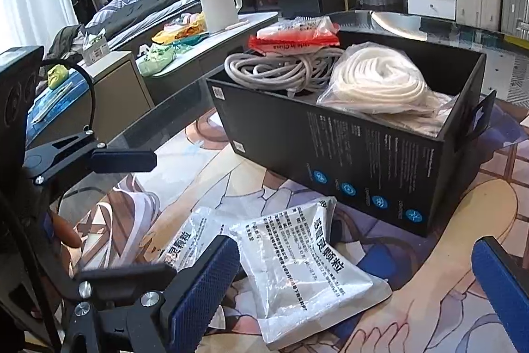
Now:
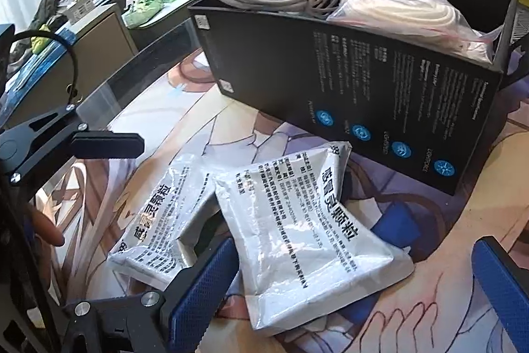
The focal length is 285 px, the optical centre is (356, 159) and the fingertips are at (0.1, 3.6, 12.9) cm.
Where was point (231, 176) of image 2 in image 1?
[241, 226]
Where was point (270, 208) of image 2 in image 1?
[274, 251]
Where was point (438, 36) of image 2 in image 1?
[403, 111]
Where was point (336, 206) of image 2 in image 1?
[325, 247]
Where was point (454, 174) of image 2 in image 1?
[422, 220]
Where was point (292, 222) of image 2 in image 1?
[292, 261]
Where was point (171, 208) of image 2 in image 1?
[191, 251]
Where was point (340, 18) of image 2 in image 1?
[327, 101]
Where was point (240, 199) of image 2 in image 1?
[250, 245]
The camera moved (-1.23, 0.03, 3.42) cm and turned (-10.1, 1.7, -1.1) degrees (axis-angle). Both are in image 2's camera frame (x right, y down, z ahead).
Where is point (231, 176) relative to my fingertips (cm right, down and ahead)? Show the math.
Match in image 1: (241, 226)
Lens distortion: too large to triangulate
Depth ≈ 12.2 cm
Right of the camera ≈ -5.8 cm
Down from the camera ≈ 0.7 cm
Offset = (right, down, depth) − fingertips = (-5.8, 0.7, 12.2) − (0.1, 3.6, 12.9) = (-5.9, -2.9, -0.7) cm
Would closing now pinch that exact spot? no
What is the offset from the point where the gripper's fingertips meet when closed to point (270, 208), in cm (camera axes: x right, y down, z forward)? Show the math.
Match in image 1: (274, 251)
Lens distortion: too large to triangulate
Depth ≈ 11.5 cm
Right of the camera = (x − centre x) × depth ÷ focal length = (270 − 356) × 11.5 ÷ 285 = -3.5 cm
Down from the camera = (y − centre y) × depth ÷ focal length = (208 − 159) × 11.5 ÷ 285 = 2.0 cm
Offset = (right, down, depth) − fingertips = (-3.5, 2.0, 11.5) − (0.1, 3.6, 12.9) = (-3.6, -1.6, -1.4) cm
Would closing now pinch that exact spot? no
